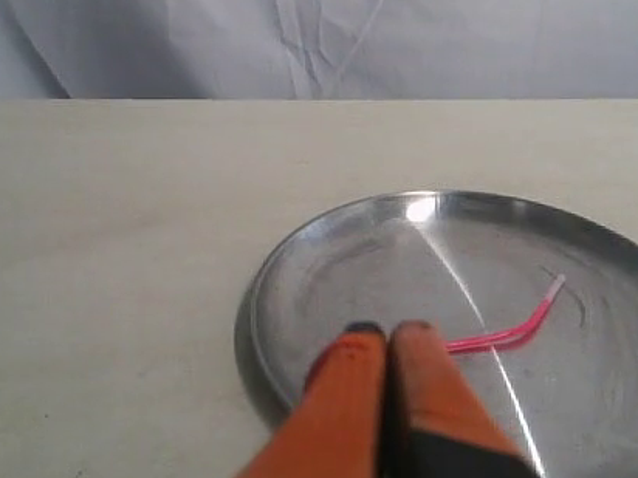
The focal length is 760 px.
camera range to point (155, 239): 498 mm
Euclidean distance point (157, 75) to point (321, 174): 328 mm
point (592, 256) distance from viewpoint: 486 mm
depth at point (321, 174): 580 mm
spatial distance point (155, 239) to point (592, 256): 281 mm
depth reading for point (618, 45): 831 mm
point (157, 75) distance from lens: 826 mm
